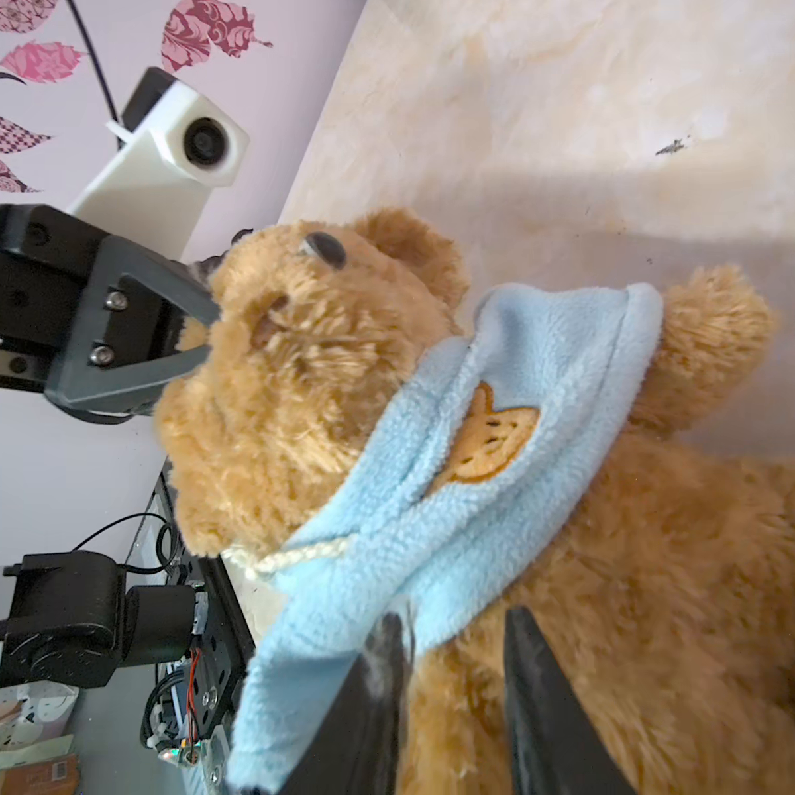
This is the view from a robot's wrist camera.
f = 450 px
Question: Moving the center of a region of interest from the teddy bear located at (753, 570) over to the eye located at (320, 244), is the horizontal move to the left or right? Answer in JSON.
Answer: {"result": "left"}

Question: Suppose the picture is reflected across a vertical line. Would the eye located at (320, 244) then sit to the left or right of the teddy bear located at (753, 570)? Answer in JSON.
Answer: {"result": "right"}

